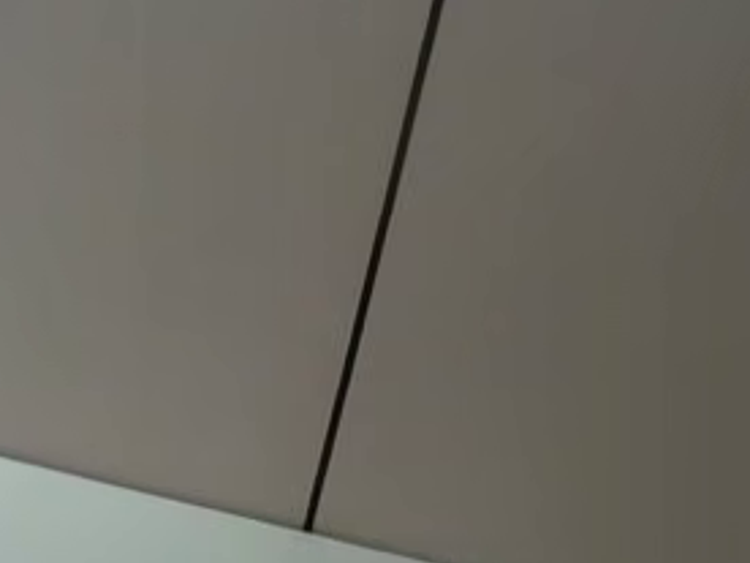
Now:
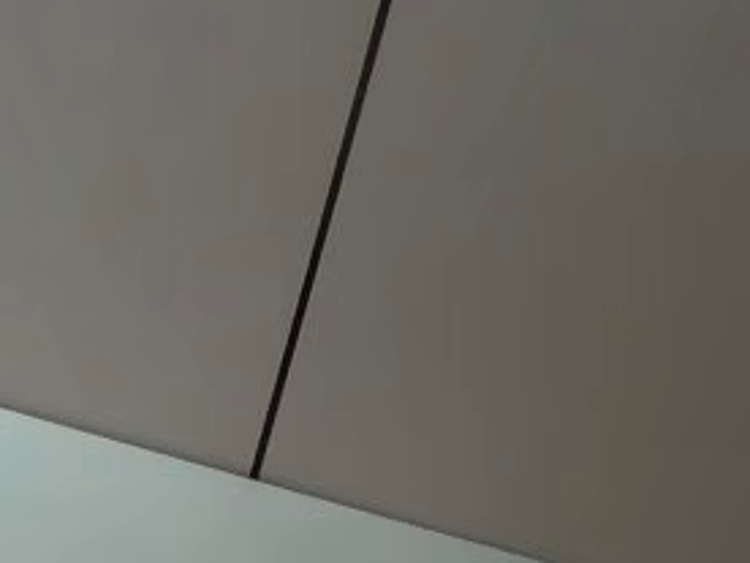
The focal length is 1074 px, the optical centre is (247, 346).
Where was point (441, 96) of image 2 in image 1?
[491, 129]
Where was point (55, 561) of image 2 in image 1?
out of view
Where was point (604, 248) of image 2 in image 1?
[671, 280]
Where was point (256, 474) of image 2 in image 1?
[310, 527]
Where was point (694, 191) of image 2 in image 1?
out of view
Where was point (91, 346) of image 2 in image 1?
[133, 402]
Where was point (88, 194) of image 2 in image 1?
[124, 247]
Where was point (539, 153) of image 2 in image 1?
[598, 184]
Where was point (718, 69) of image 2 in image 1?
out of view
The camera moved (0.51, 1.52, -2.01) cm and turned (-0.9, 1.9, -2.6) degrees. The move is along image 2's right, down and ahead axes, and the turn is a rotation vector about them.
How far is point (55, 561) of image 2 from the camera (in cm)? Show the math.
Match in image 1: out of view, so can't triangulate
Depth by eye ≈ 44.7 cm
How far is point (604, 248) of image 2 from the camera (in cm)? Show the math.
Match in image 1: (671, 280)
Lens distortion: small
With the camera's turn undone = (671, 280) rotated by (0.9, -1.9, 2.6) degrees = (634, 282)
Disparity in y = 282 − 248 = 34 px
Pixels from centre = 282 − 346 = -64 px
Depth = (focal length × move down − pixels from centre × move ahead) ÷ disparity = (1074 × 1.52 − (-64) × (-2.01)) ÷ 34 = (1632.48 − 128.64) ÷ 34 = 1503.84 ÷ 34 = 44.2 cm
